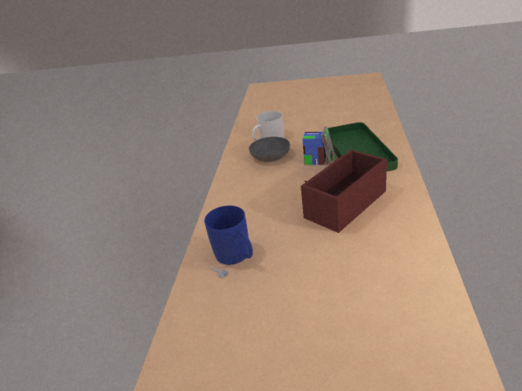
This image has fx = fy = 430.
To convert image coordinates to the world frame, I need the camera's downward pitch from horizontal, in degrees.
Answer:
33
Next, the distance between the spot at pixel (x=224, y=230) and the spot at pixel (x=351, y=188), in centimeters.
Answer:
33.9
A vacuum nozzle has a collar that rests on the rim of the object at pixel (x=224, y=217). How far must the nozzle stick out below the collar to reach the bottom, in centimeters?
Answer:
10.9
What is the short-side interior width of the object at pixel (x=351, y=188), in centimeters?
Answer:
9.7
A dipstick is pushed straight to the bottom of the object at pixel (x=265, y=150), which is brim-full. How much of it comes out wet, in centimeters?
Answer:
3.9
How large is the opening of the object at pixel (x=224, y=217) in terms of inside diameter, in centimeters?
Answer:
9.5
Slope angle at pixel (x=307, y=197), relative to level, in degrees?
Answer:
90
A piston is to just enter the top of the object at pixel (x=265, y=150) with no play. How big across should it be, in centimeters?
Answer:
13.9
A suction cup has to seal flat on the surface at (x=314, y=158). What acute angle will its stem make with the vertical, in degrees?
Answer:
90
